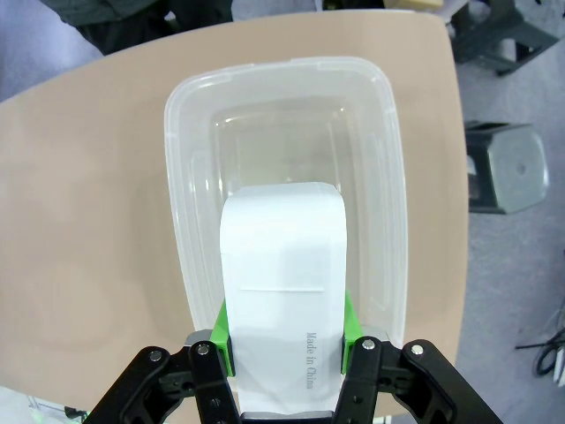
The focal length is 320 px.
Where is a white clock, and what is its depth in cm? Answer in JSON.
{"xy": [284, 275], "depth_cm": 10.7}
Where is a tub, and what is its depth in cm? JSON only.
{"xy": [192, 159], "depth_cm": 31.6}
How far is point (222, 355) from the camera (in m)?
0.112
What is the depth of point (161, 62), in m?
0.358
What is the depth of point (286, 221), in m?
0.105
